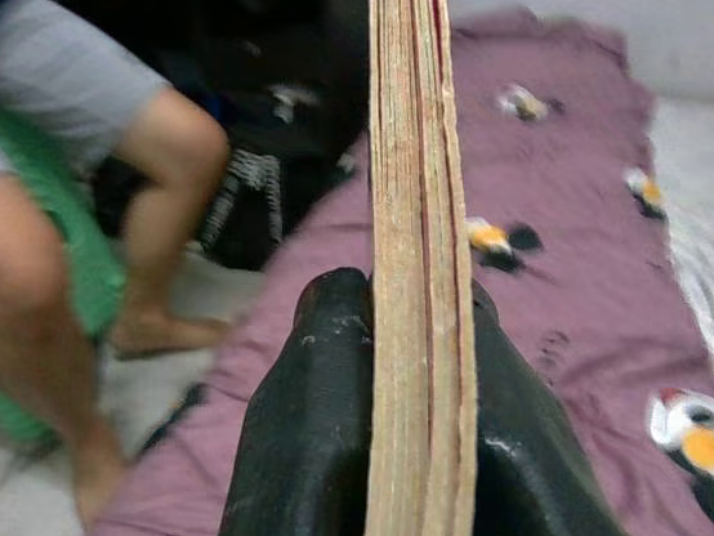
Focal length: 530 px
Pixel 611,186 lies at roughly 81.2 centimetres from the camera.
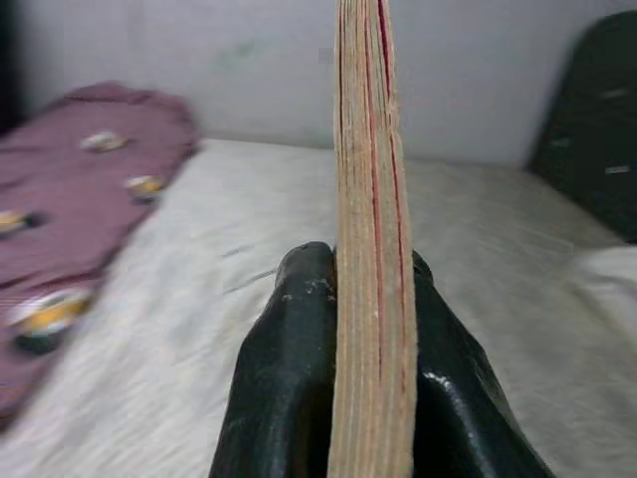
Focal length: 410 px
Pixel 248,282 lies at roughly 75.9 centimetres from the camera.
